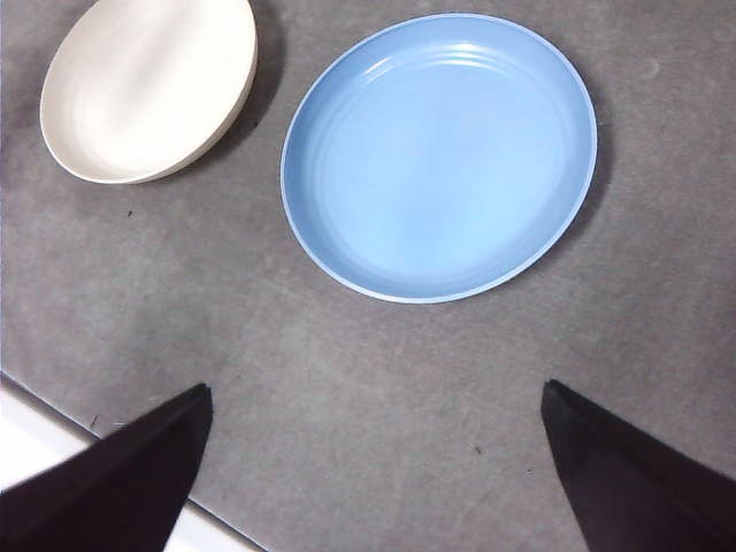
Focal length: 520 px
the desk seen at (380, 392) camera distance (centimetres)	32.0
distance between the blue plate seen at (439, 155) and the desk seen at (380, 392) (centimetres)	16.1
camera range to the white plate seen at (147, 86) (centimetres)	43.5
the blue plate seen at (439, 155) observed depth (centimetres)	35.0
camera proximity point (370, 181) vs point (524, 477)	point (524, 477)
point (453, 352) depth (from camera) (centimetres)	31.5
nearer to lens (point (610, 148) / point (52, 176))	point (610, 148)
